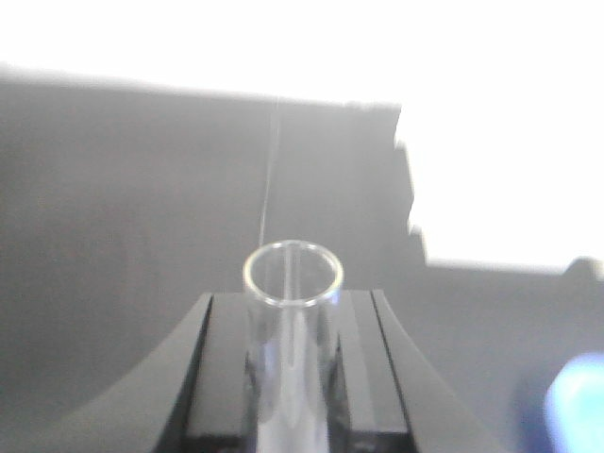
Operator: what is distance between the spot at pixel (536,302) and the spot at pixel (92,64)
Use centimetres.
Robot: ~58 cm.
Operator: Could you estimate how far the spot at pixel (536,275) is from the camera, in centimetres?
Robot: ~46 cm.
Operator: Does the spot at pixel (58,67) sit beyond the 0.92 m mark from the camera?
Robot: No.
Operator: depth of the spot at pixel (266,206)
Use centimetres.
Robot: ~53 cm.
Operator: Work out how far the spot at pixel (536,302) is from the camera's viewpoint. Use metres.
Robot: ~0.44 m.
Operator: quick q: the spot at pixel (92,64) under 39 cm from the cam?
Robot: No.
